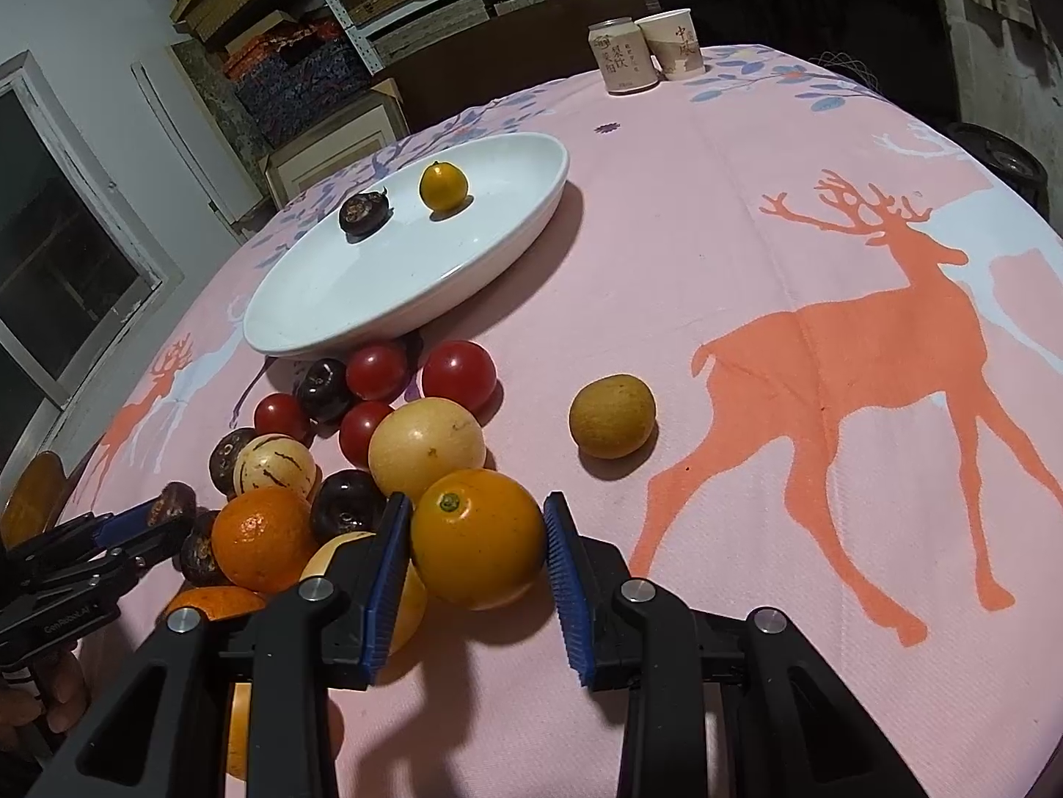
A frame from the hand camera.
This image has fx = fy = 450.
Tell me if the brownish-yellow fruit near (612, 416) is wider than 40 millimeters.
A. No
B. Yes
A.
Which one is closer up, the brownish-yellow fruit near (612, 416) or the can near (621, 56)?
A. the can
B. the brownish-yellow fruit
B.
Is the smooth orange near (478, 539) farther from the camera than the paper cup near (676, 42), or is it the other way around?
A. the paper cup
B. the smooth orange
A.
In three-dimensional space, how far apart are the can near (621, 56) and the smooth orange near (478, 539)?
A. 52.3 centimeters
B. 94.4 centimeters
A.
